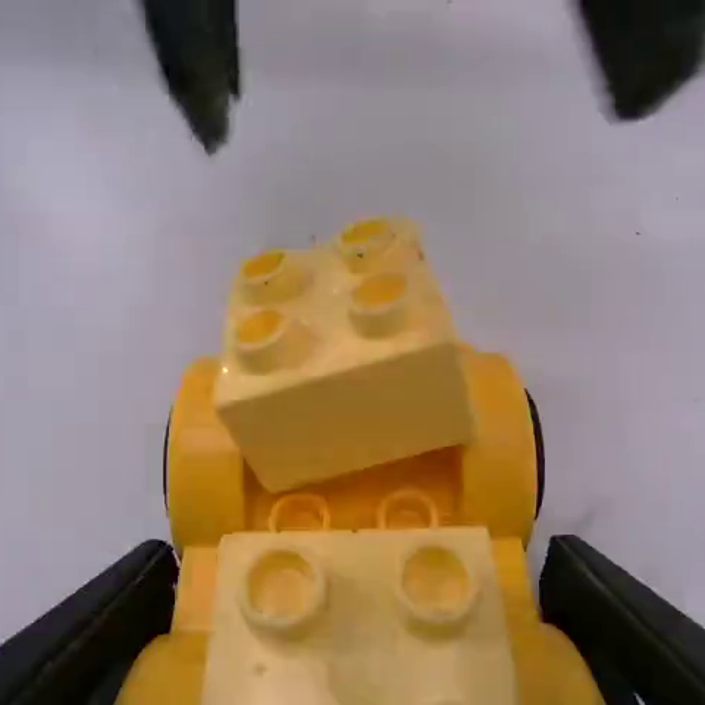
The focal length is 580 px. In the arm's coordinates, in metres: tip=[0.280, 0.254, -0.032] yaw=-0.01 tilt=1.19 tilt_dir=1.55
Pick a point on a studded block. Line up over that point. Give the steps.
Studded block: pixel (357, 633)
Spot straight below the gripper: (362, 570)
Gap right in the picture ≈ -0.002 m
Gap up in the picture ≈ -0.018 m
Picture right, in the arm's axes = (cos(yaw), sin(yaw)) = (cos(-0.01), sin(-0.01)) = (1.000, -0.010)
Picture up, in the arm's axes = (-sin(yaw), cos(yaw)) = (0.010, 1.000)
Move = gap right × picture right + gap up × picture up = -0.002 × (1.000, -0.010) + (-0.018) × (0.010, 1.000) = (-0.002, -0.018) m
New position = tip + move = (0.280, 0.254) + (-0.002, -0.018) = (0.278, 0.236) m
Distance to move = √((-0.002)² + (-0.018)²) = 0.018 m
Lined up before the move (within 0.02 m)? 0.018 < 0.02, so yes
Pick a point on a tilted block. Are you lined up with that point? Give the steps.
Tilted block: pixel (341, 417)
Spot straight below the gripper: (362, 570)
Gap right in the picture ≈ -0.004 m
Gap up in the picture ≈ 0.007 m
Picture right, in the arm's axes = (cos(yaw), sin(yaw)) = (cos(-0.01), sin(-0.01)) = (1.000, -0.010)
Picture up, in the arm's axes = (-sin(yaw), cos(yaw)) = (0.010, 1.000)
Move = gap right × picture right + gap up × picture up = -0.004 × (1.000, -0.010) + 0.007 × (0.010, 1.000) = (-0.004, 0.007) m
New position = tip + move = (0.280, 0.254) + (-0.004, 0.007) = (0.276, 0.261) m
Distance to move = √((-0.004)² + 0.007²) = 0.008 m
Lined up (within 0.02 m)? 0.008 < 0.02, so yes
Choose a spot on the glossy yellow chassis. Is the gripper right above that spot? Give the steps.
Glossy yellow chassis: pixel (204, 478)
Spot straight below the gripper: (362, 570)
Gap right in the picture ≈ -0.023 m
Gap up in the picture ≈ 0.005 m
Picture right, in the arm's axes = (cos(yaw), sin(yaw)) = (cos(-0.01), sin(-0.01)) = (1.000, -0.010)
Picture up, in the arm's axes = (-sin(yaw), cos(yaw)) = (0.010, 1.000)
Move = gap right × picture right + gap up × picture up = -0.023 × (1.000, -0.010) + 0.005 × (0.010, 1.000) = (-0.023, 0.005) m
New position = tip + move = (0.280, 0.254) + (-0.023, 0.005) = (0.257, 0.259) m
Distance to move = √((-0.023)² + 0.005²) = 0.024 m
Lined up (within 0.02 m)? 0.024 ≥ 0.02, so no
